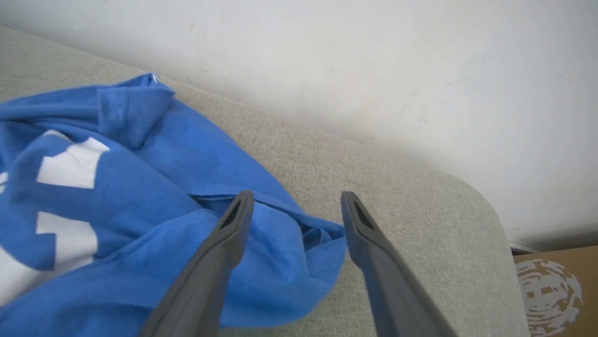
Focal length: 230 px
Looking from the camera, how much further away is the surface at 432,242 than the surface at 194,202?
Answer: 7.9 centimetres behind.
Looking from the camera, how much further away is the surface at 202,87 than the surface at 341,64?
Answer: 6.6 centimetres behind.
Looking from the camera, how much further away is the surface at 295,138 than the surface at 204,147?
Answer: 5.1 centimetres behind.
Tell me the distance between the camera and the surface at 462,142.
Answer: That's 35.1 centimetres.
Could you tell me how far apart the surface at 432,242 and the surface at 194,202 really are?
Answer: Close to 22.9 centimetres.
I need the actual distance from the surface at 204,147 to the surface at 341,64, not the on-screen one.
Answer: Estimated: 19.3 centimetres.
